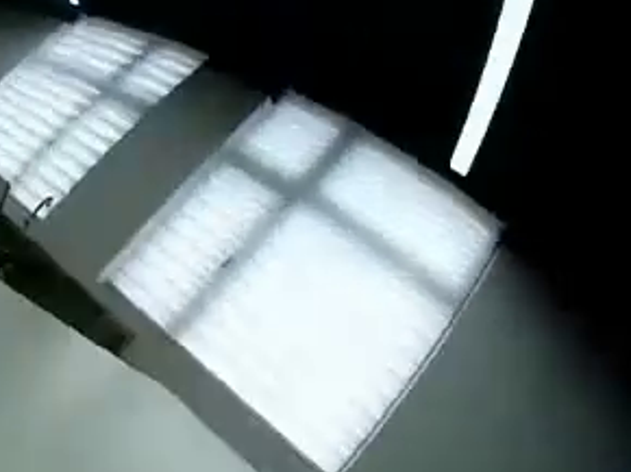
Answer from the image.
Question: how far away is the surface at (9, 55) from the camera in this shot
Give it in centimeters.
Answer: It's roughly 343.6 cm from the lens.

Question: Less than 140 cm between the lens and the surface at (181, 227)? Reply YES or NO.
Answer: NO

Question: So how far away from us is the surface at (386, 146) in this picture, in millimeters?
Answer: 2727 mm, roughly.

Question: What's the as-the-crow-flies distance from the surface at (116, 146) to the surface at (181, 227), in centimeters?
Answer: ~82.3 cm

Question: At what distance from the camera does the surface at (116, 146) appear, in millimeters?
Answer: Around 2841 mm.

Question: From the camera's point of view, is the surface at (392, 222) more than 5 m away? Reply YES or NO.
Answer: NO

